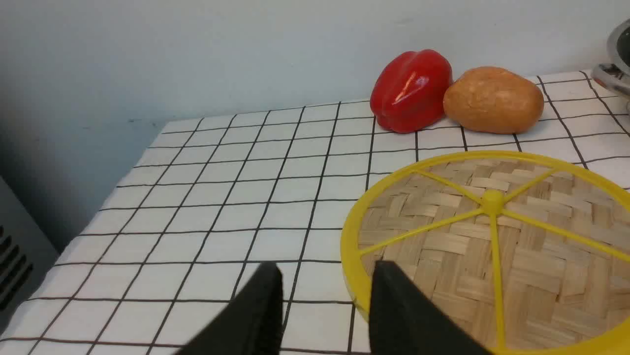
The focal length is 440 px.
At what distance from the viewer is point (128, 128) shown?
24.35 inches

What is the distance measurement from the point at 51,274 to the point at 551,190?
417 millimetres

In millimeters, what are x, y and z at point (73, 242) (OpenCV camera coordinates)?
(-231, 56, 423)

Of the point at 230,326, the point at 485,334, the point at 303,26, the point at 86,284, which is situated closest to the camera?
the point at 230,326

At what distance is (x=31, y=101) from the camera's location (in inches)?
23.82

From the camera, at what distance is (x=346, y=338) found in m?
0.290

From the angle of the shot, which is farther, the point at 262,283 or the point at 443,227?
the point at 443,227

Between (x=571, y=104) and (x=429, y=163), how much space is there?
7.17 inches

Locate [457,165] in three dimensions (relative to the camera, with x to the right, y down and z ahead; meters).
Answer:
(0.120, -0.015, 0.379)

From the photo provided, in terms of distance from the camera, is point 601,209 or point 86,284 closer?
point 601,209

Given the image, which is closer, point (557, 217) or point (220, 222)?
point (557, 217)

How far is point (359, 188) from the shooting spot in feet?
1.348

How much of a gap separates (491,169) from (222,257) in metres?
0.233

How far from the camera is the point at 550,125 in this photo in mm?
433

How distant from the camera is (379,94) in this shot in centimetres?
46.9

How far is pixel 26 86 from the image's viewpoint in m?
0.592

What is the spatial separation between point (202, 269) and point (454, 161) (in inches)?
9.12

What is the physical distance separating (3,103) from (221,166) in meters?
0.363

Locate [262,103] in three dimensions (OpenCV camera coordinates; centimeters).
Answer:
(-7.1, -10.3, 57.8)

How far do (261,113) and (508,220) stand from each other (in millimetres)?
353

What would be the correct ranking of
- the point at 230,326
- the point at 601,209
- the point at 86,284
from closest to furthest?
1. the point at 230,326
2. the point at 601,209
3. the point at 86,284

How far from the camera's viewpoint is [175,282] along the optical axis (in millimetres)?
357

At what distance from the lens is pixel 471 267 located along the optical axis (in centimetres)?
28.2
